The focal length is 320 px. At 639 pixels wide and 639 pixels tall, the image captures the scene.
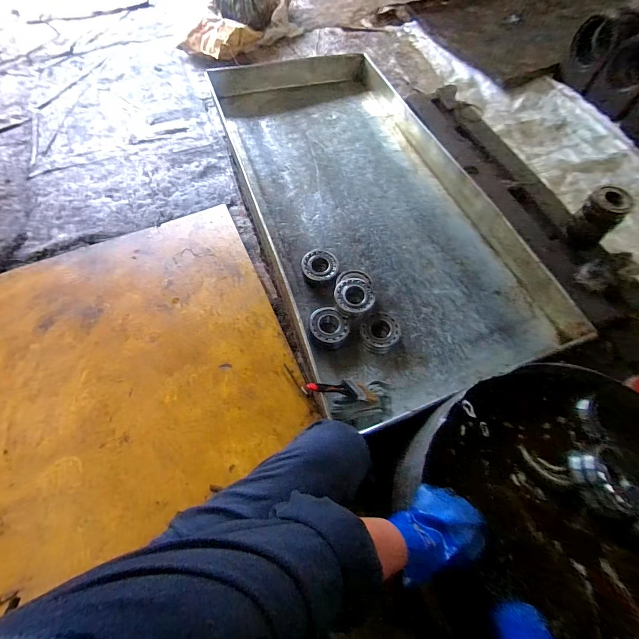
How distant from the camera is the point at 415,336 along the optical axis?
0.916m

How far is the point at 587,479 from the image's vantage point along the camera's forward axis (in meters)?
0.561

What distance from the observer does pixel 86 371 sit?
97.9 centimetres

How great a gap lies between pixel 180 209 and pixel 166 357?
630 millimetres

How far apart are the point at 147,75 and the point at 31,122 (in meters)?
0.573

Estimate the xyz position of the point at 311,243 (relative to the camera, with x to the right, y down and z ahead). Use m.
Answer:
(-0.025, -0.249, 1.052)

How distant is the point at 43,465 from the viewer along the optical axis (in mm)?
868

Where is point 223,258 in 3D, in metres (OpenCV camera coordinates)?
(-0.344, -0.219, 1.153)

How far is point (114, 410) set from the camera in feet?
3.057

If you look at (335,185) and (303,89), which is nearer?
(335,185)

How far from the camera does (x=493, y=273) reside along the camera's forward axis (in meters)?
0.972

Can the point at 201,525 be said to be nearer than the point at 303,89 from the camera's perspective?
Yes

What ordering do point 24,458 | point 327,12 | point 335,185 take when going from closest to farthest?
point 24,458, point 335,185, point 327,12

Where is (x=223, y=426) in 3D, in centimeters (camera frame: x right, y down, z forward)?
(-27.3, 30.4, 91.7)

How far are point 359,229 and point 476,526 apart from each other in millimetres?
857

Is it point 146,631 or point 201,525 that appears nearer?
point 146,631

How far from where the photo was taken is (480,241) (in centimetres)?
102.7

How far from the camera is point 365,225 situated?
108.6cm

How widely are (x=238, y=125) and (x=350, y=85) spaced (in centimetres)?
54.7

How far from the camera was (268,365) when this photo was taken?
99.0 cm

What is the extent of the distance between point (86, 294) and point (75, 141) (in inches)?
32.86

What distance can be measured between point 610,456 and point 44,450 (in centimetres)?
133.8

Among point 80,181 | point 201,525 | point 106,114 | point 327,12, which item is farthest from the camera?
point 327,12
